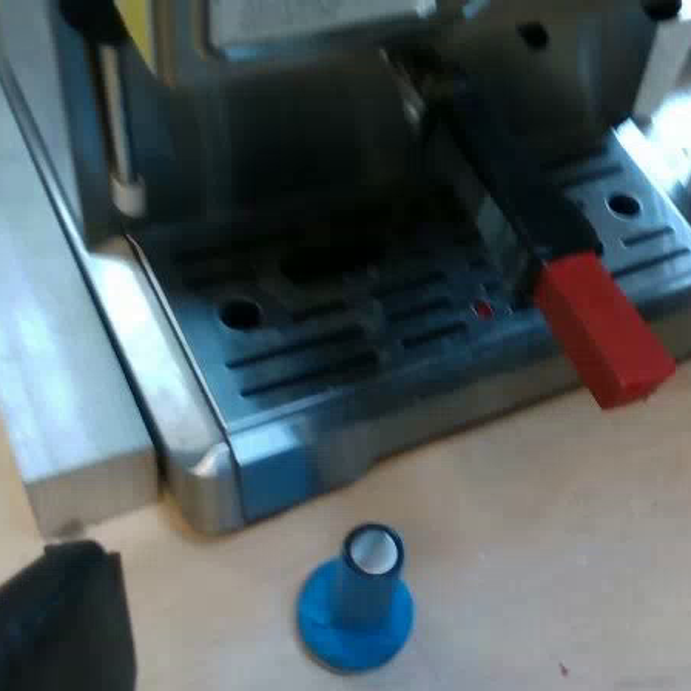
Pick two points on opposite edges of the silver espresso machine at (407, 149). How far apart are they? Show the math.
Physical size ~ 31.4 cm
Endpoints: (83, 272), (647, 59)
Size in pixels = sqrt((647 - 83)**2 + (272 - 59)**2) = 603 px
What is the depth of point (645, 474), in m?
0.480
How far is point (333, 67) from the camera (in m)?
0.407
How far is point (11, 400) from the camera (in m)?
0.384
